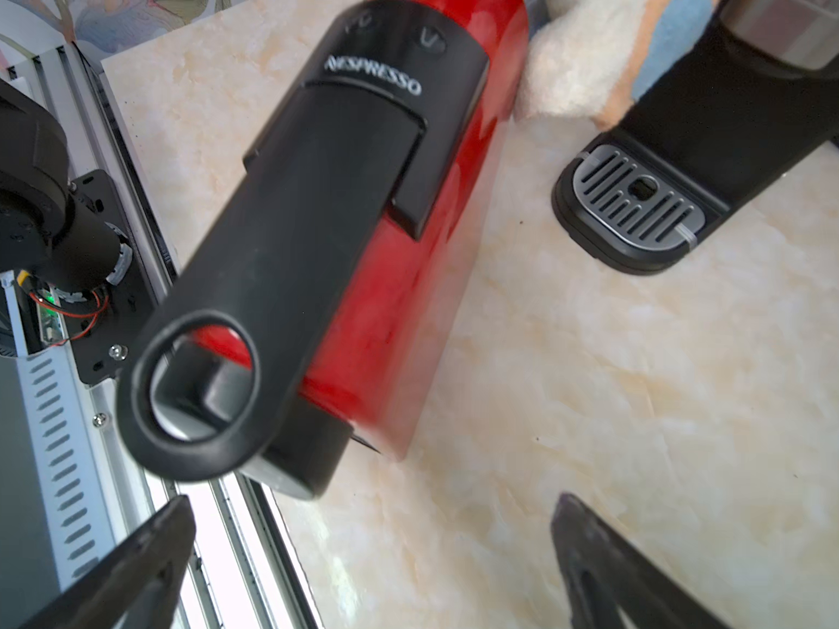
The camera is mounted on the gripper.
Input: How far apart are the jaw tips and the red machine @ <303, 320>? (Unit: millimeters) Reply in plain English.
Output: Straight-line range from the fingertips to the red machine @ <303, 320>: 52 mm.
